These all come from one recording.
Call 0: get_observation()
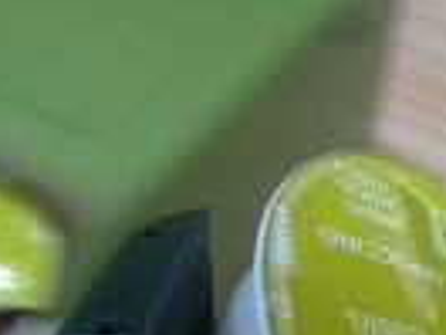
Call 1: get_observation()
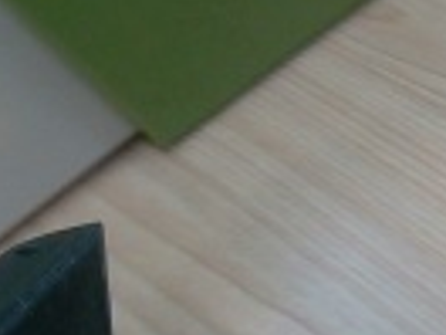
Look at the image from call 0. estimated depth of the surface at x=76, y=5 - 16.4cm.
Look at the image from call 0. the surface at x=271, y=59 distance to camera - 14.5cm.
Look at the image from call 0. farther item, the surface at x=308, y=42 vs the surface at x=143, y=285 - The surface at x=308, y=42.
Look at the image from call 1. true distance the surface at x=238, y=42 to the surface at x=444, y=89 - 6.1cm.
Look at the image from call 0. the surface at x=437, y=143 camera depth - 31.8cm.
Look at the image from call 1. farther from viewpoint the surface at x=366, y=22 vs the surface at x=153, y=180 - The surface at x=366, y=22.
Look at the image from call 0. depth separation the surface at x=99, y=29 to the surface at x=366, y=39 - 3.2cm.
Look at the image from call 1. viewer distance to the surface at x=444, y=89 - 20.4cm.
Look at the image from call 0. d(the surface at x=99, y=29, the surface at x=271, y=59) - 3.7cm.
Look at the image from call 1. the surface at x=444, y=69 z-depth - 21.0cm.
